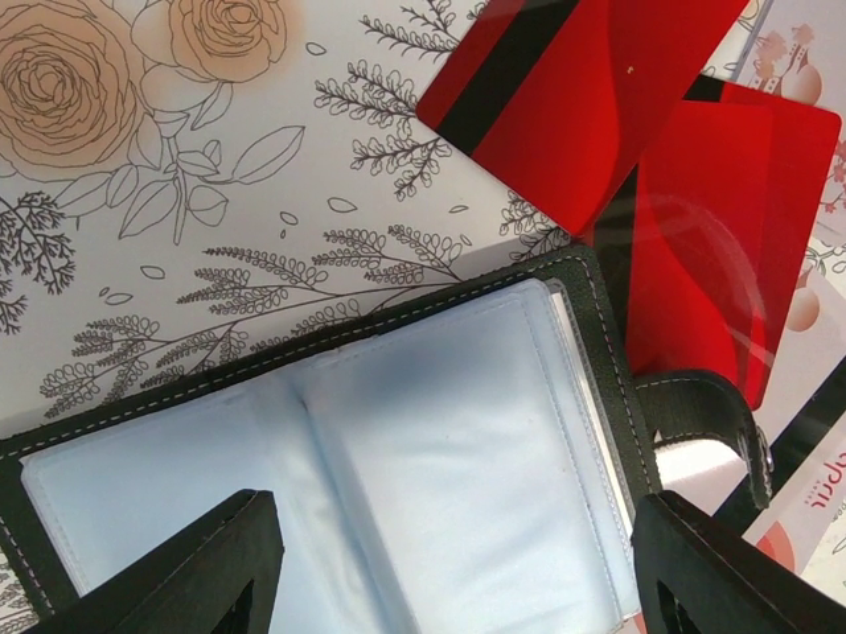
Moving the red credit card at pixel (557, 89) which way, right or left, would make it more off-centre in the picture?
Right.
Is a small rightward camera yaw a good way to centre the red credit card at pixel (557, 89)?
Yes.
